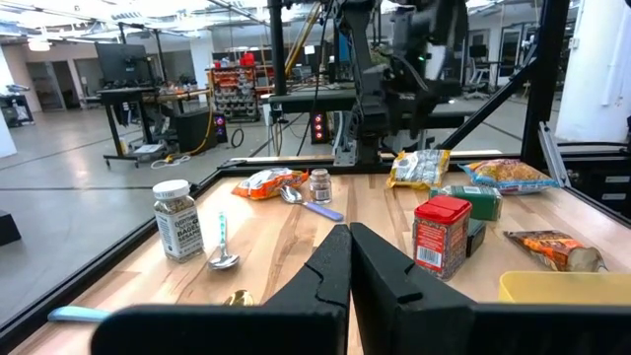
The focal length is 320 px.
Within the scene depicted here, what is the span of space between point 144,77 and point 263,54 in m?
1.622

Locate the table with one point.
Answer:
[380,214]

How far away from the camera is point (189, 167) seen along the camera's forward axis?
3.924 m

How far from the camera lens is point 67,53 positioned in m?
5.029

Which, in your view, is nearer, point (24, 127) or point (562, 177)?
point (562, 177)

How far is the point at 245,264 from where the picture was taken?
1.416 feet

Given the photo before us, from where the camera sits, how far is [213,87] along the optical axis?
16.104ft

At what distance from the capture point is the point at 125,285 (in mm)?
402

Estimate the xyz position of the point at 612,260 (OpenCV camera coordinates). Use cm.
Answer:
(36.0, 9.8, 38.6)

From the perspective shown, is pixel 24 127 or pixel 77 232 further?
pixel 24 127

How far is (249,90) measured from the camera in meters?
4.935

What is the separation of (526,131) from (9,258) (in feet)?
9.880

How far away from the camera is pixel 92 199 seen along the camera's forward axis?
3.114 meters

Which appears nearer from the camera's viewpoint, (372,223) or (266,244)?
(266,244)

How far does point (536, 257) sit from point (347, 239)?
41.1 centimetres

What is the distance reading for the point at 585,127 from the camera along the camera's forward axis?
11.630ft

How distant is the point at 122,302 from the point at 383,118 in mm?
557

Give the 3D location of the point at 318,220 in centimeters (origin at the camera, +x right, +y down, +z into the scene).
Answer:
(0.1, 6.8, 54.5)
